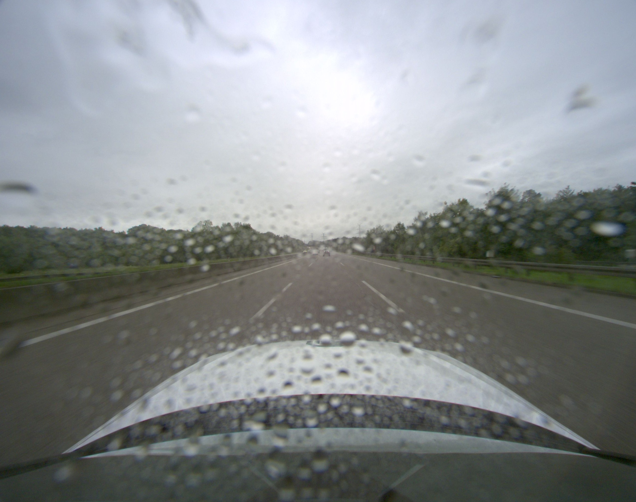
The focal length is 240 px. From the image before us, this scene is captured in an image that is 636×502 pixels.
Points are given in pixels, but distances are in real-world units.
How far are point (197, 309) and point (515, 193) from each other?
26394 mm

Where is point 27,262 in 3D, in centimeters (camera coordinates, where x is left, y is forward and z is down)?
(4818, 3884, 212)

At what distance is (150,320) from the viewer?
214 inches

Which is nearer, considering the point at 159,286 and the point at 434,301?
the point at 434,301

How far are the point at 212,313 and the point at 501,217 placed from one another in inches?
1000

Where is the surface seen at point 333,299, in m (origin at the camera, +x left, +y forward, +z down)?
(-0.35, 7.45, 1.55)

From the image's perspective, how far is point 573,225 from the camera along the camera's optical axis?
43543 mm

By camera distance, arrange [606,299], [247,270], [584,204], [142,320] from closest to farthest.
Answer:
[142,320] → [606,299] → [247,270] → [584,204]

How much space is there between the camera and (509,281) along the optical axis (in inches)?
423

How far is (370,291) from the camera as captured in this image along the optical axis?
8890 mm

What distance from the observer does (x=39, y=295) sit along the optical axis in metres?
6.24

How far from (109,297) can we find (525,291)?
1411 cm

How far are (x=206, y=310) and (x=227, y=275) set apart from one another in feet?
34.7

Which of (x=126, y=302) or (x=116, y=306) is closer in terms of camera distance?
(x=116, y=306)

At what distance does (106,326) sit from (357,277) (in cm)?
1069

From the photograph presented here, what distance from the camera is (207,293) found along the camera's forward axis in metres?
9.02

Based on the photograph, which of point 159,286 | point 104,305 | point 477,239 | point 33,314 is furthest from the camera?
point 477,239

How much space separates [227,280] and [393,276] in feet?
30.4

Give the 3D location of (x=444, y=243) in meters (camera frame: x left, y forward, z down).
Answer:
(-13.63, 26.63, -0.71)

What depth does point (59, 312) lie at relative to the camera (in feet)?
21.4

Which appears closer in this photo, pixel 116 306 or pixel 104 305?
pixel 116 306

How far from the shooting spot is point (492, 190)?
2315 cm

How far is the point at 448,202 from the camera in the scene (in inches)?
1116
